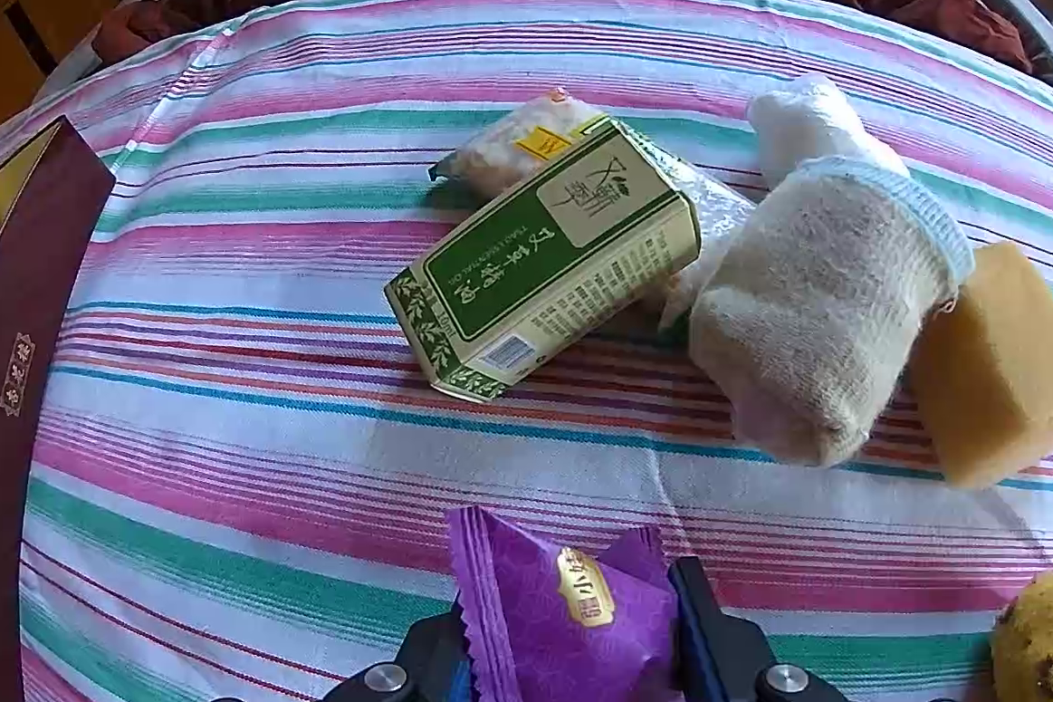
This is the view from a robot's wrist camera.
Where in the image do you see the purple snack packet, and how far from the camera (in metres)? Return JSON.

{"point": [569, 644], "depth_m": 0.09}

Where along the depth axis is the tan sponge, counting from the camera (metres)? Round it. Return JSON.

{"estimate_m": 0.11}

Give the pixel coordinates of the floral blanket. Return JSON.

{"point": null}

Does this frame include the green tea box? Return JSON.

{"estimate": true}

